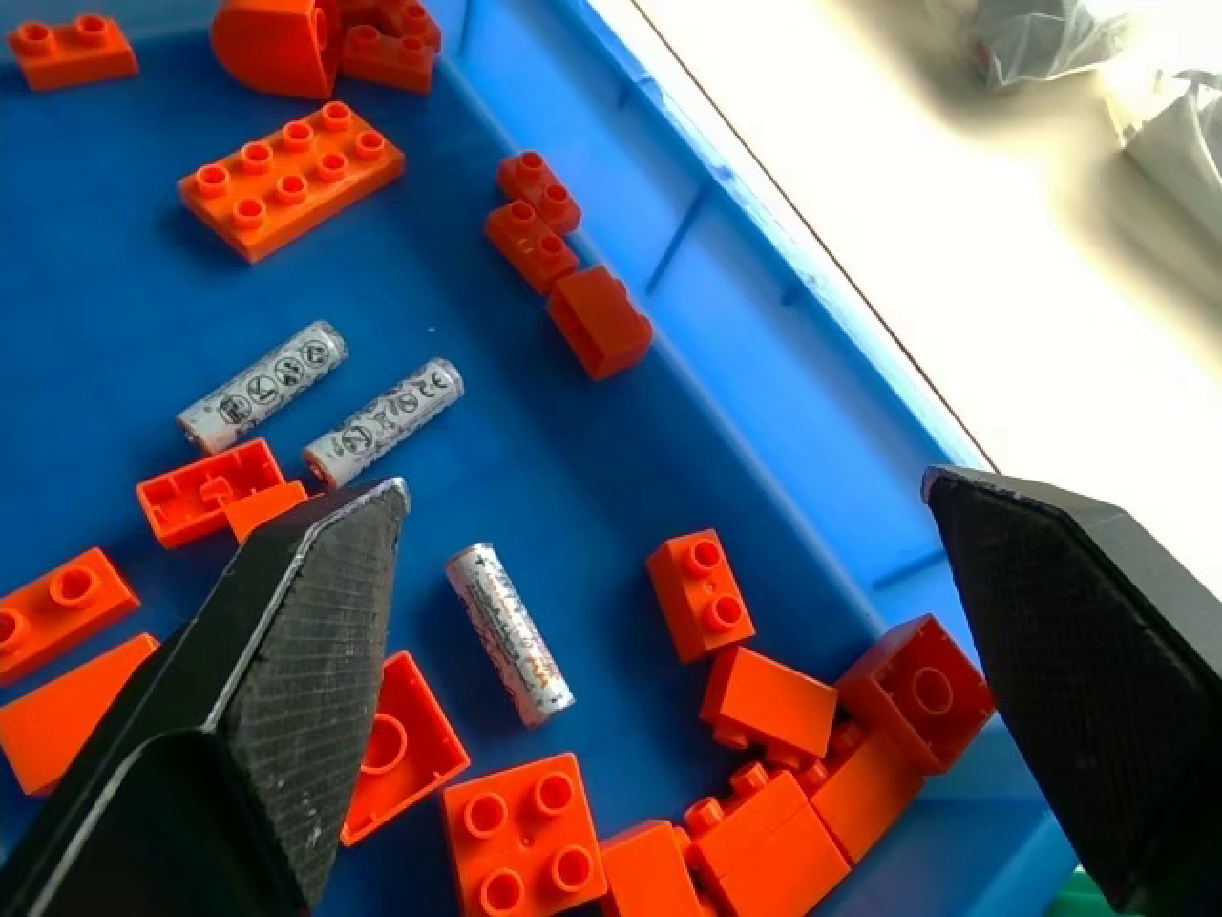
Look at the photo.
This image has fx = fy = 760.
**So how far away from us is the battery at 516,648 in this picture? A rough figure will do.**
18 cm

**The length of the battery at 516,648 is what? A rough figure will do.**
4 cm

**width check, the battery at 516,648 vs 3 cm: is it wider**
No

